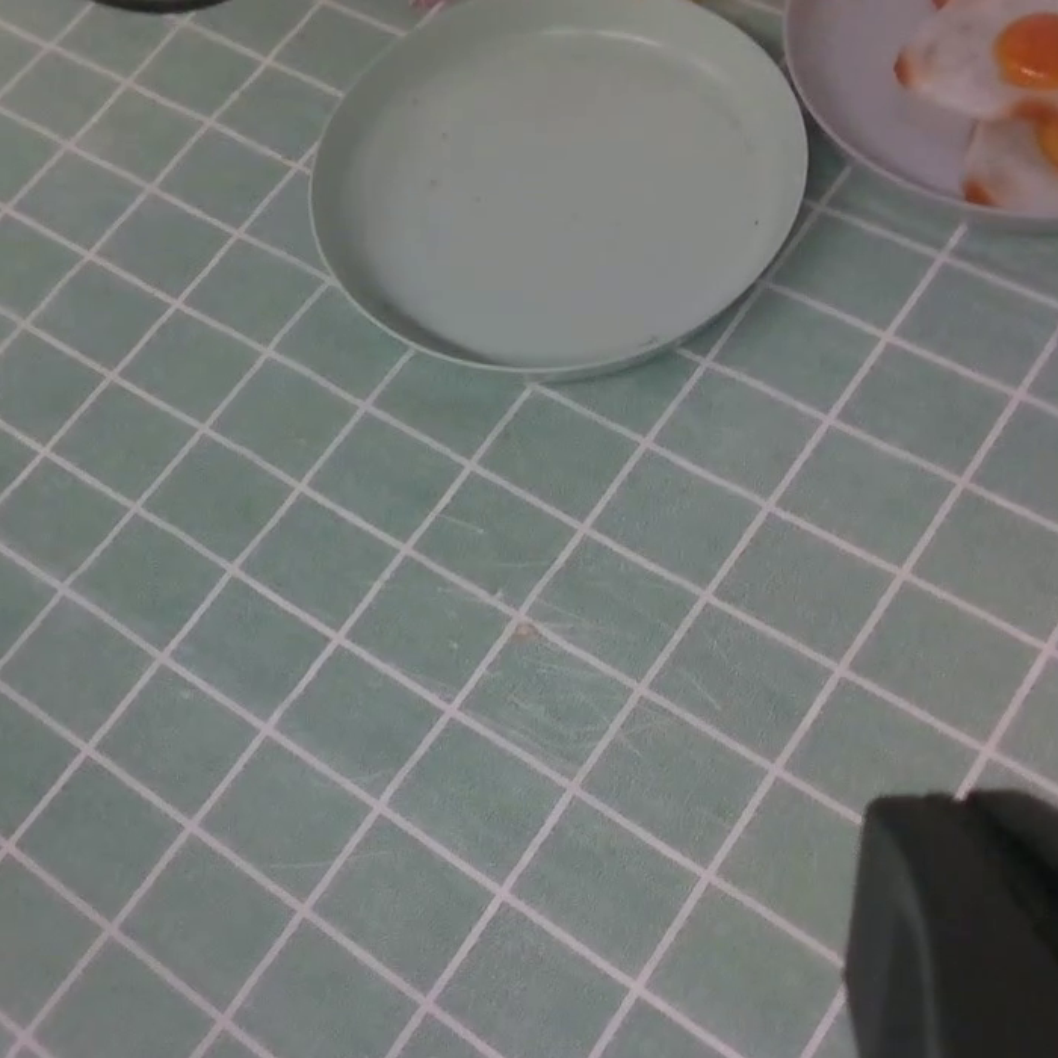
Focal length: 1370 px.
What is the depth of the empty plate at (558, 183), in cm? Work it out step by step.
Actual size: about 19.1 cm
Edges: (310, 188), (804, 188)
Size in the image = 804 - 310 = 494 px
Distance = focal length * actual size / size in the image = 1370 * 19.1 / 494 = 53.0 cm
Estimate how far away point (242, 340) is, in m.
0.542
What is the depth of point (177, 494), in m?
0.514
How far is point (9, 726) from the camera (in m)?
0.482
